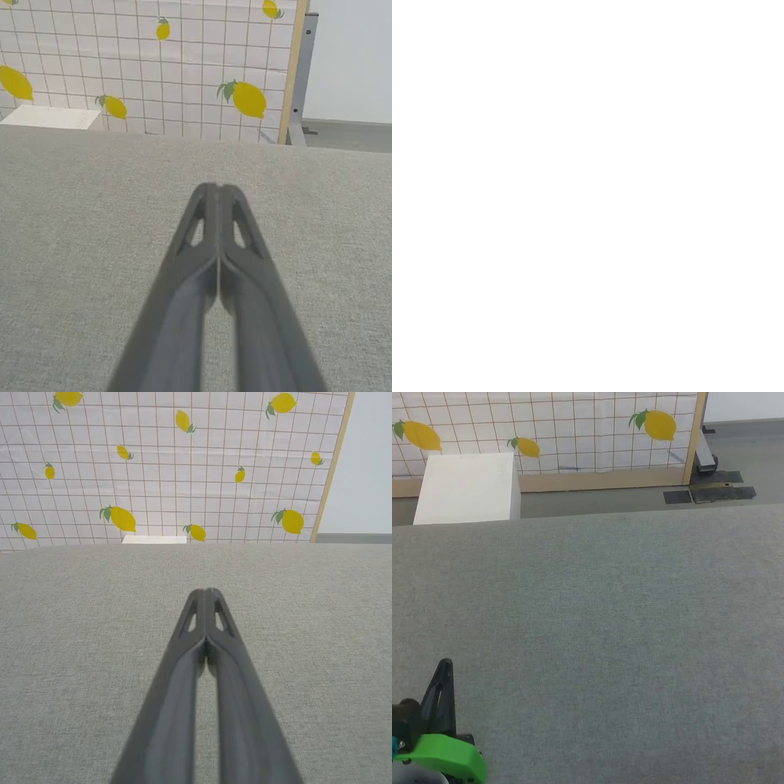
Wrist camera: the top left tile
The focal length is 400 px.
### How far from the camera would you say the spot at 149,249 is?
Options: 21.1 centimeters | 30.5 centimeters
30.5 centimeters

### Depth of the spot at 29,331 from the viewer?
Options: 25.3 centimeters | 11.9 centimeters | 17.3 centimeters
25.3 centimeters

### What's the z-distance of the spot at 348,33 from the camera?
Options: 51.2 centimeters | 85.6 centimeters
85.6 centimeters

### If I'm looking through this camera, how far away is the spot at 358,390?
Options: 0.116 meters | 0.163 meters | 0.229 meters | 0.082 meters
0.229 meters

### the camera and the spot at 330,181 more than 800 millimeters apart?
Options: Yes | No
No

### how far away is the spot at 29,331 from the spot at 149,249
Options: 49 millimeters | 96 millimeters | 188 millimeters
96 millimeters

